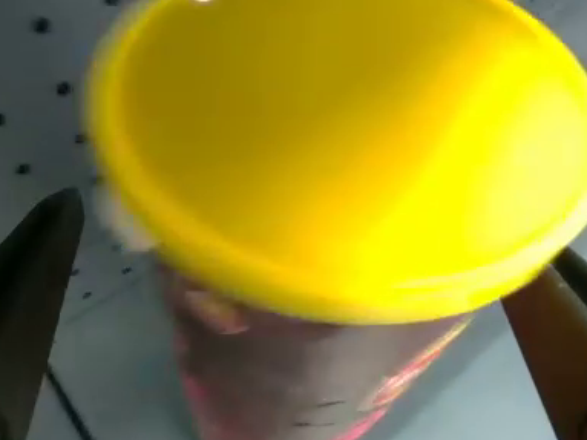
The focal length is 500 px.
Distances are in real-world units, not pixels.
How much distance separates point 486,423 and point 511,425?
12 mm

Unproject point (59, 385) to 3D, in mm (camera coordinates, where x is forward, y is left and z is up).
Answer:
(250, 122, -86)

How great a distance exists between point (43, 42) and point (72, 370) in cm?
16.5

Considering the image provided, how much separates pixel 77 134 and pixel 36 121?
0.065ft

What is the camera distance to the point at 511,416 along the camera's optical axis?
255mm

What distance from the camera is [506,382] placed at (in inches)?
10.44

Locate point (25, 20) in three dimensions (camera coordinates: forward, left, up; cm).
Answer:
(16.9, 9.4, 7.0)

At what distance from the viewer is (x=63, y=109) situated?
20.2 centimetres

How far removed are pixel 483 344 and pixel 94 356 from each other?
0.207 metres

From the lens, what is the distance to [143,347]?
26.4 centimetres

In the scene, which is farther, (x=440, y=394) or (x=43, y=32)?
(x=440, y=394)

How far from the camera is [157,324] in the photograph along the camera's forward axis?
10.73 inches

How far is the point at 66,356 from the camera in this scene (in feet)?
0.844

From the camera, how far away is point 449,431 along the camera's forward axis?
0.247 meters

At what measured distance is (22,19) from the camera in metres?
0.168
